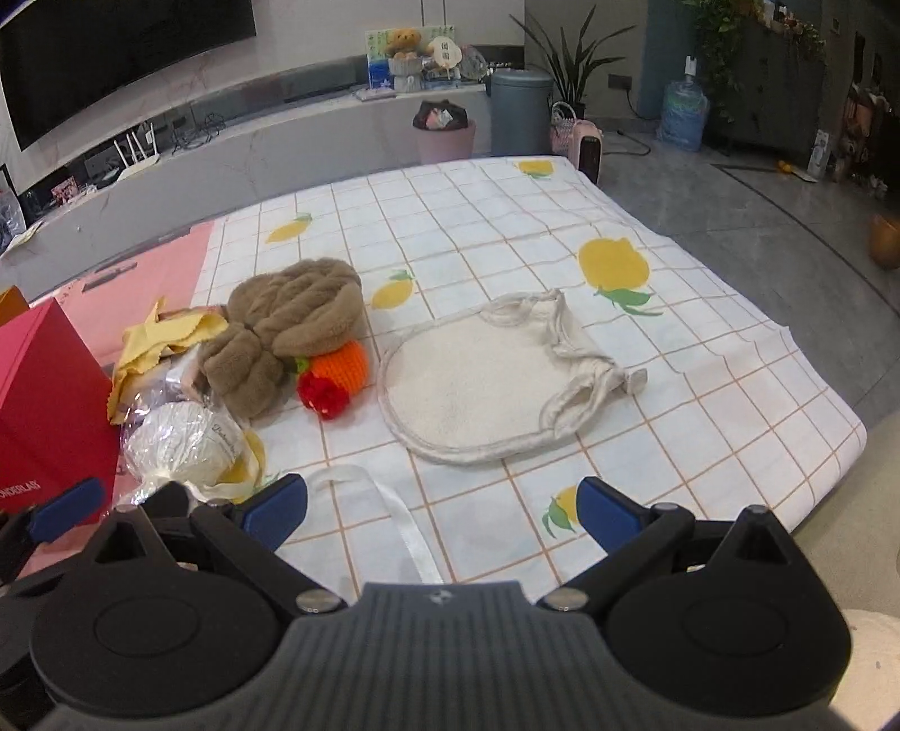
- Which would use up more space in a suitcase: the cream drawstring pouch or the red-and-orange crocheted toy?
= the cream drawstring pouch
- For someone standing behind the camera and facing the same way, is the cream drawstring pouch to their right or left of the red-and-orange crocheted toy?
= right
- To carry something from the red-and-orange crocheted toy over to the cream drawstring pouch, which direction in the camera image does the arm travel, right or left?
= right
